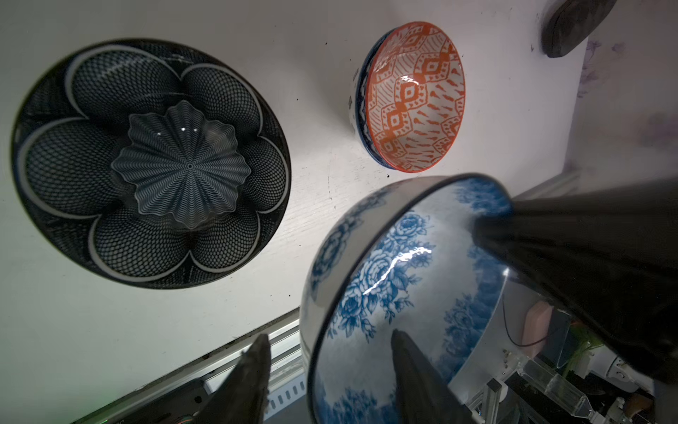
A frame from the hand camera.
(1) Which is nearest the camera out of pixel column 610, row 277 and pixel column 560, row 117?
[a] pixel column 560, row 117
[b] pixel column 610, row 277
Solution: b
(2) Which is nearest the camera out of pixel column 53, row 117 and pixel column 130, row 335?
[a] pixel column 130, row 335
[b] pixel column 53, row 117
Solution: b
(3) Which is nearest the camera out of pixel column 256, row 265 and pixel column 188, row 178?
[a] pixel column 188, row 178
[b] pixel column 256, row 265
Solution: a
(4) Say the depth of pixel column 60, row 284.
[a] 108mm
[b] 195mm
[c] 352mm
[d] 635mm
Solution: b
